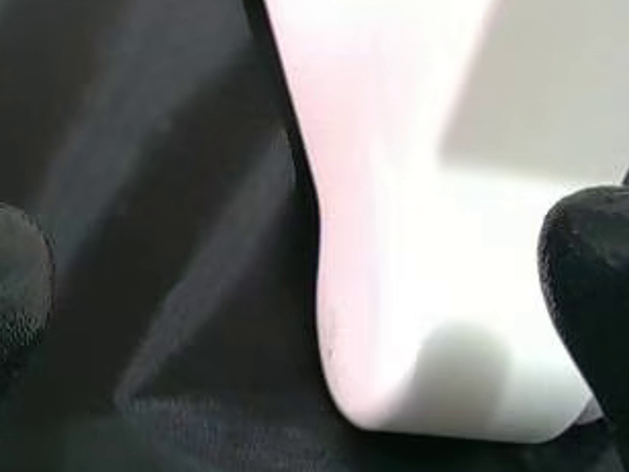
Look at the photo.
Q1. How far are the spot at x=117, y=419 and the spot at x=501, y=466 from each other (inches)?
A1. roughly 2.6 in

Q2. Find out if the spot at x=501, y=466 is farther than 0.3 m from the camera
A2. no

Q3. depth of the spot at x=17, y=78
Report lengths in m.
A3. roughly 0.206 m

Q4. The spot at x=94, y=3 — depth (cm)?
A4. roughly 25.1 cm

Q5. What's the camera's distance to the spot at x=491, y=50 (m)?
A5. roughly 0.128 m

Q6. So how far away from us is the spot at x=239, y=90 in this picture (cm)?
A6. roughly 23.2 cm

